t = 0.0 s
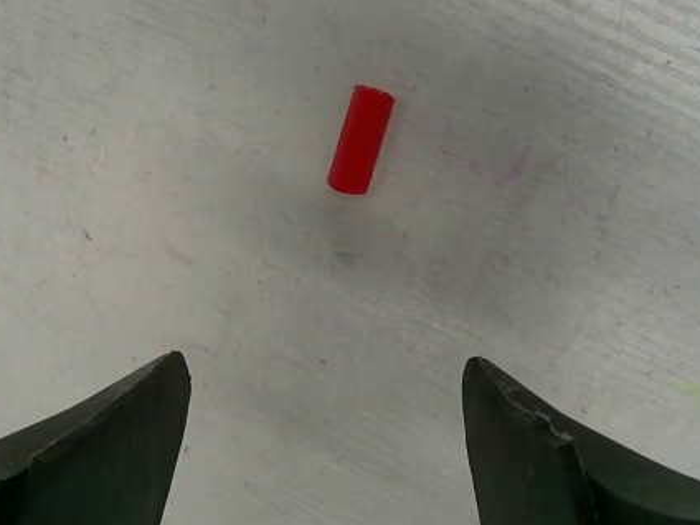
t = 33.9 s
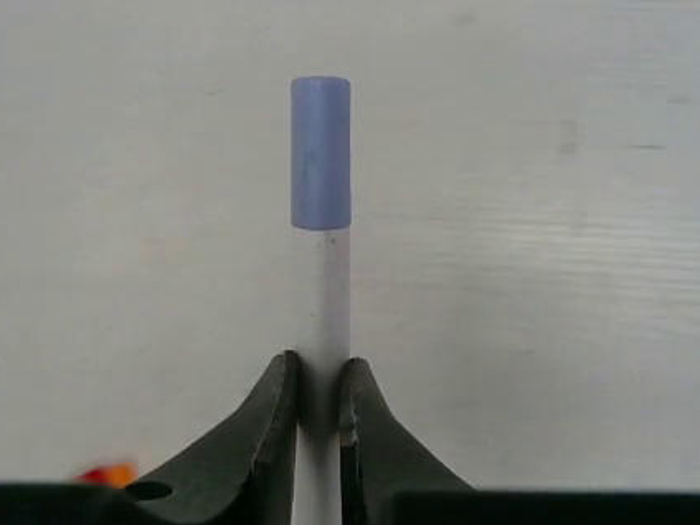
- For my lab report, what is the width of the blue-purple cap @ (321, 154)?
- 0.5 inches
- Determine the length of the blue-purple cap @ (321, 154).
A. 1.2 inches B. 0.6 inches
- A
